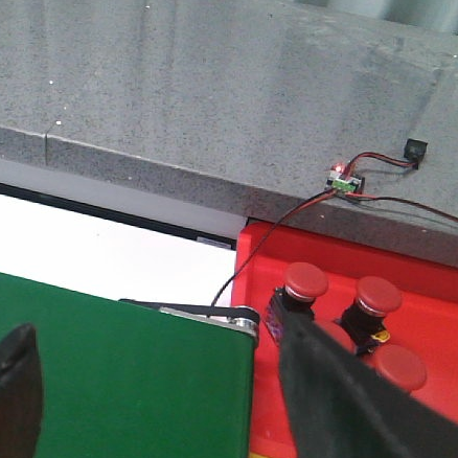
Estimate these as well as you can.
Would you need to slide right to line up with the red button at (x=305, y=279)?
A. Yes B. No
A
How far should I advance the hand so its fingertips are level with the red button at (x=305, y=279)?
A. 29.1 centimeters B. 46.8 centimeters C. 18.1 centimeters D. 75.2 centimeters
A
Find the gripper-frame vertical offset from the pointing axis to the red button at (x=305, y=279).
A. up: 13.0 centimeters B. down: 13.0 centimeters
B
